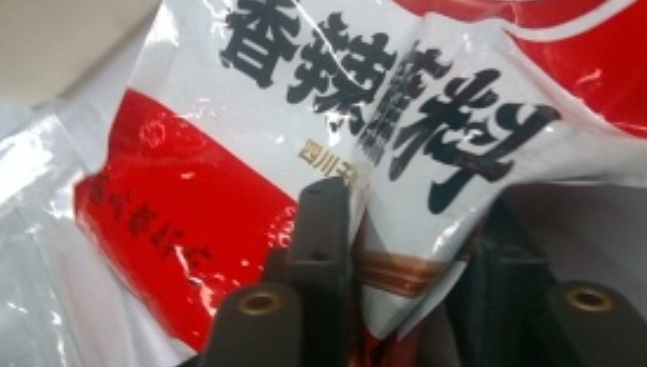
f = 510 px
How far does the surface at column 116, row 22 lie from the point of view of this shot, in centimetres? 20.9 centimetres
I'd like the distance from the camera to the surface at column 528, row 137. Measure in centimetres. 7.4 centimetres
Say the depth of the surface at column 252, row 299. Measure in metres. 0.069 metres
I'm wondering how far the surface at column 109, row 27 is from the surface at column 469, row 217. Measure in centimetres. 18.3 centimetres
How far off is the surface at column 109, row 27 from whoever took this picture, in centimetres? 20.8 centimetres
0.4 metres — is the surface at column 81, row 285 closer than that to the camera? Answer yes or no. yes
